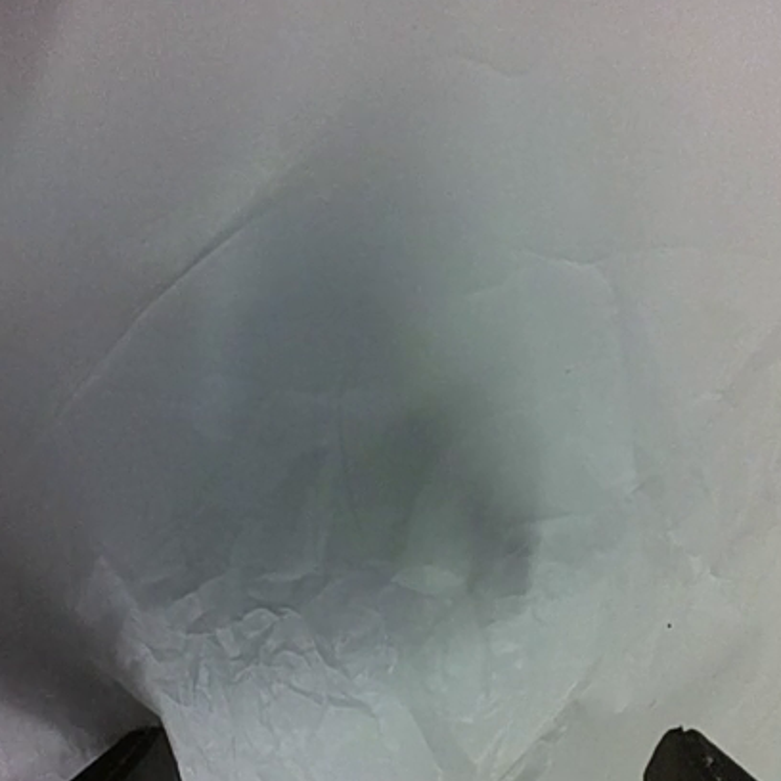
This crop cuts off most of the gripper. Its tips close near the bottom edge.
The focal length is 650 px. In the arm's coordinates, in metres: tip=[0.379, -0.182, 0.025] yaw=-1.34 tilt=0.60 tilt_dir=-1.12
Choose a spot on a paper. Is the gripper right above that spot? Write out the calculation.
Paper: at (456, 414)
Where the gripper would land: (357, 697)
Offset right in the picture ≈ 0.019 m
Offset up in the picture ≈ 0.050 m
Picture right, in the arm's axes = (cos(yaw), sin(yaw)) = (cos(-1.34), sin(-1.34)) = (0.229, -0.973)
Picture up, in the arm's axes = (-sin(yaw), cos(yaw)) = (0.973, 0.229)
Move = offset right × picture right + offset up × picture up = 0.019 × (0.229, -0.973) + 0.050 × (0.973, 0.229) = (0.053, -0.007) m
New position = tip + move = (0.379, -0.182) + (0.053, -0.007) = (0.432, -0.189) m
Distance to move = √(0.053² + (-0.007)²) = 0.053 m
Lined up (within 0.02 m)? 0.053 ≥ 0.02, so no
